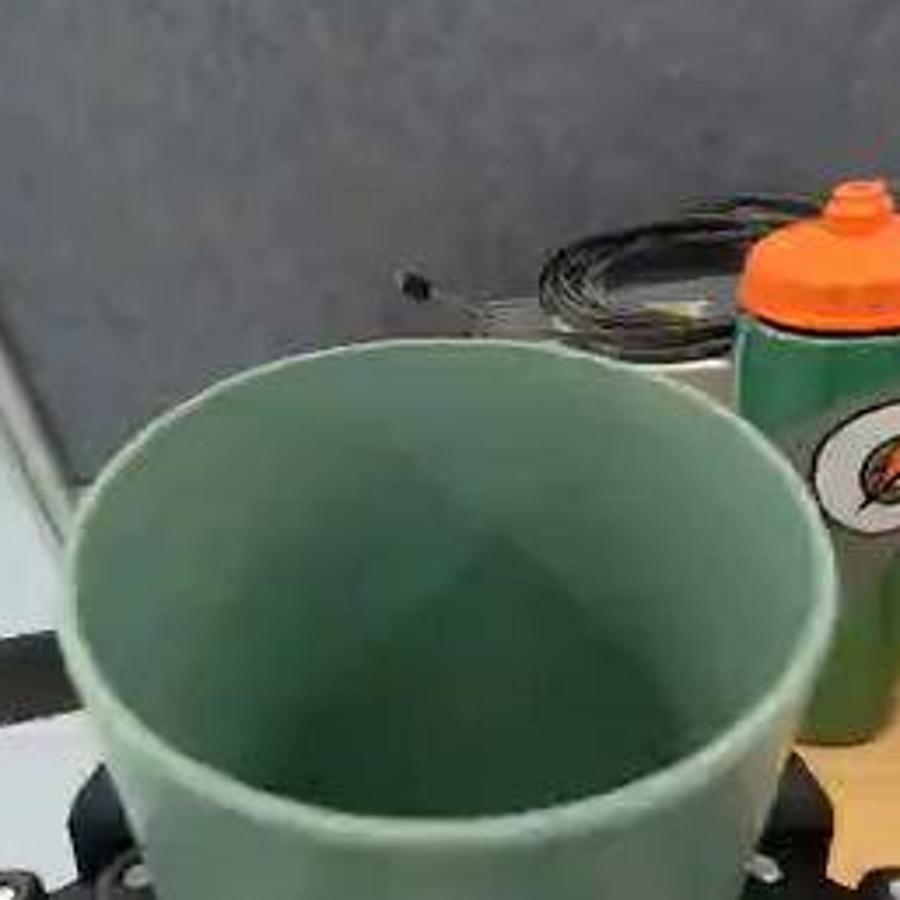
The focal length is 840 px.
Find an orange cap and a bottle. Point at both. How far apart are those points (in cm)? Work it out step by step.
Orange cap: pixel (866, 264), depth ≈ 24.9 cm
Bottle: pixel (852, 358), depth ≈ 25.3 cm
Offset in the image plane ≈ 2.7 cm
Depth offset = 25.3 − 24.9 = 0.4 cm
Total distance = √(offset in the image plane² + depth offset²) = √(2.7² + 0.4²) = 2.7 cm
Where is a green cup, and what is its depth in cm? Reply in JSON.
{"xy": [446, 628], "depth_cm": 13.0}
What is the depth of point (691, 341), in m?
0.436
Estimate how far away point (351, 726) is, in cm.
13.5
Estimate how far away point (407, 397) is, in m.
0.111
